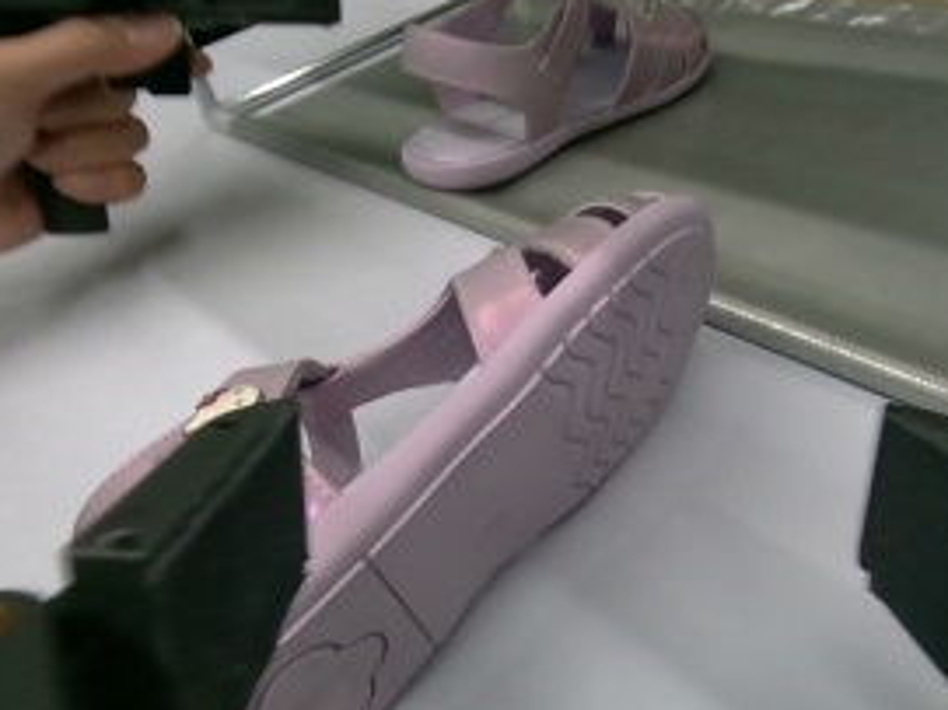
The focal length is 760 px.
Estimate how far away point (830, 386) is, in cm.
21.3
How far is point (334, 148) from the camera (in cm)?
39.8
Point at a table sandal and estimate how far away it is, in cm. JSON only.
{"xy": [554, 334], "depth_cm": 14.9}
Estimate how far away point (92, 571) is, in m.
0.063
